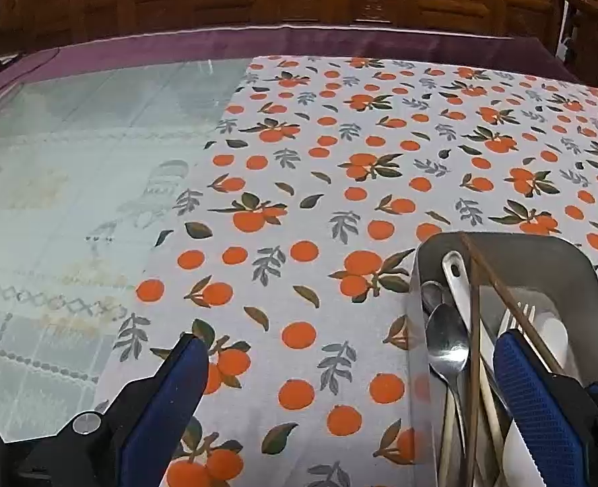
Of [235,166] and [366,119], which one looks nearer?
[235,166]

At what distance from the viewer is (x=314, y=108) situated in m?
0.48

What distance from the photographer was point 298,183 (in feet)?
1.24

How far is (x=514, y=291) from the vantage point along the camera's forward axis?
271 mm

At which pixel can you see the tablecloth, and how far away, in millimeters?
(421,146), 416 millimeters

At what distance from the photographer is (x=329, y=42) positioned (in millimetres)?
987

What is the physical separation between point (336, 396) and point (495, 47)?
43.50 inches

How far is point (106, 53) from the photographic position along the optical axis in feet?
3.49

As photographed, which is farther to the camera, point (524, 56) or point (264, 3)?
point (264, 3)

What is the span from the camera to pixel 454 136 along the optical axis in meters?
0.43

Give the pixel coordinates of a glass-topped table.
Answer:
(37,173)

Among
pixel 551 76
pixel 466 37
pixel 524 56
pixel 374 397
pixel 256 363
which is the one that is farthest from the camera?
pixel 466 37

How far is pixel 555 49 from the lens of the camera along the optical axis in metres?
0.98

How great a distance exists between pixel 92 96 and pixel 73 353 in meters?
0.47

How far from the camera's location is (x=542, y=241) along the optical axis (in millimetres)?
242

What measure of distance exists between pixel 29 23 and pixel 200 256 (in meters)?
1.60

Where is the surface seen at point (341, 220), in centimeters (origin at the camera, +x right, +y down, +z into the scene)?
(3.5, -1.9, 34.0)

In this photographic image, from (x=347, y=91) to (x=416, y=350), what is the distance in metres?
0.39

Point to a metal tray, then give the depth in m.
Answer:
(589, 280), 0.219 m

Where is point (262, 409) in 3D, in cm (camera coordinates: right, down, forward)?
(-2.3, 9.7, 23.1)
